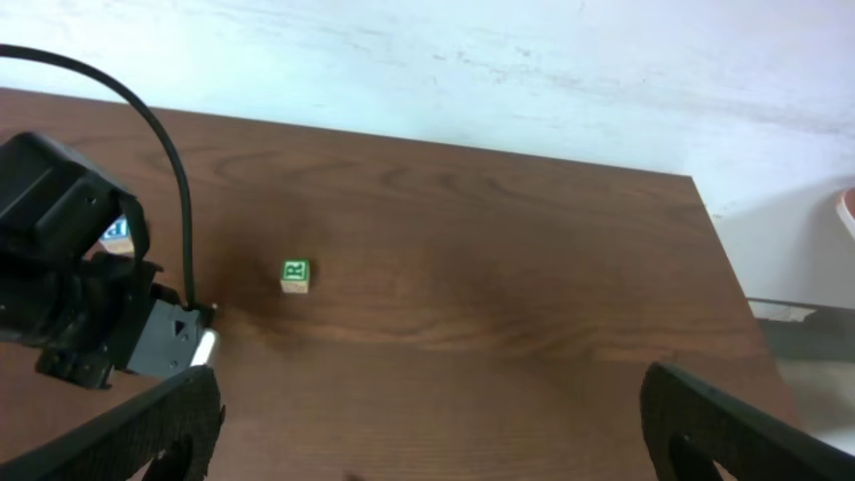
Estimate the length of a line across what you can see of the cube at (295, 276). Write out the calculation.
Real size ≈ 4.0 cm
Endpoints: (295, 259), (295, 293)
Size in the image = 293 - 259 = 34 px
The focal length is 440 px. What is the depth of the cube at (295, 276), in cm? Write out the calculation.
Depth = focal length × real size / size in the image = 440 × 4.0 / 34 = 51.8 cm
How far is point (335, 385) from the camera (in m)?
0.482
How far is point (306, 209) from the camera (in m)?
0.603
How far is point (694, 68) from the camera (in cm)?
62.2
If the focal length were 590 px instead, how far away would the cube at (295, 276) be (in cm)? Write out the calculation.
Depth = focal length × real size / size in the image = 590 × 4.0 / 34 = 69.4 cm
